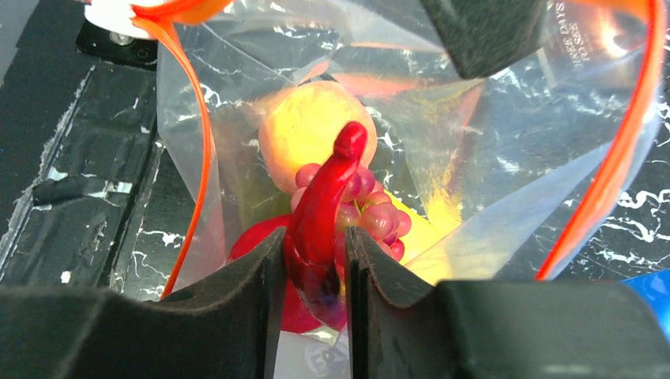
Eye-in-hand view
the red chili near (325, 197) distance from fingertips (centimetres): 3.2
